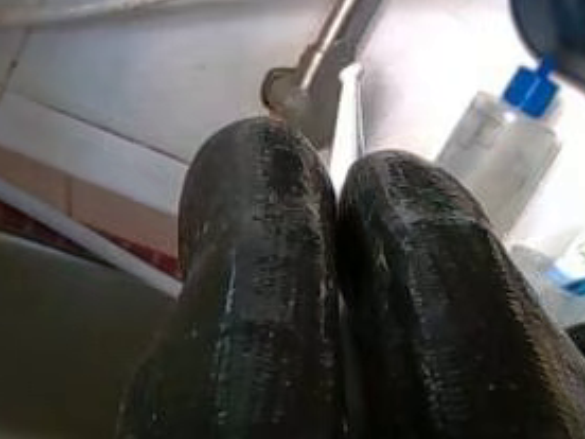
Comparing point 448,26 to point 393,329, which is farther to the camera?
point 448,26

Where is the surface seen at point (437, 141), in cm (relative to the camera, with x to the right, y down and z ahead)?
(10.3, -5.7, 60.8)

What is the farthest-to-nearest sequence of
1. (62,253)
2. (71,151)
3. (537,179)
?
(537,179) > (71,151) > (62,253)

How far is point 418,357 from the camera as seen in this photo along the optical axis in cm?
6.4

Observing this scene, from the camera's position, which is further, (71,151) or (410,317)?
(71,151)

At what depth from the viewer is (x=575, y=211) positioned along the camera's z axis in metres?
0.673

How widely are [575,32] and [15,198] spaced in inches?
14.55

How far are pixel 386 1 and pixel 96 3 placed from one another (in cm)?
19.0

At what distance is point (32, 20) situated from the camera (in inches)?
19.09

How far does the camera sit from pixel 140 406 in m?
0.063

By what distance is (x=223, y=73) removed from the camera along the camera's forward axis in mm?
539

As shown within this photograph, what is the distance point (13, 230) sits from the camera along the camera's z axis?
1.494ft

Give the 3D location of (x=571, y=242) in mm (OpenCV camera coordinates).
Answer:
(215, 17, 666)

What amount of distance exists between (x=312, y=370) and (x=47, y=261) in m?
0.422

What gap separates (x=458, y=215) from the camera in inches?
3.10

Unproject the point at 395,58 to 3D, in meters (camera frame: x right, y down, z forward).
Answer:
(0.069, -0.110, 0.571)

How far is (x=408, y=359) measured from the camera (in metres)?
0.065

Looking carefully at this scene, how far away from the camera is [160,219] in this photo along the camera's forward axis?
1.813 feet

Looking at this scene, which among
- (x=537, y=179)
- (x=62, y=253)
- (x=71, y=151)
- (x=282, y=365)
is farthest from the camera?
(x=537, y=179)

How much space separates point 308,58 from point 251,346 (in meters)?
0.466

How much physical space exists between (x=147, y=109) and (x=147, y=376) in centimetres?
48.4
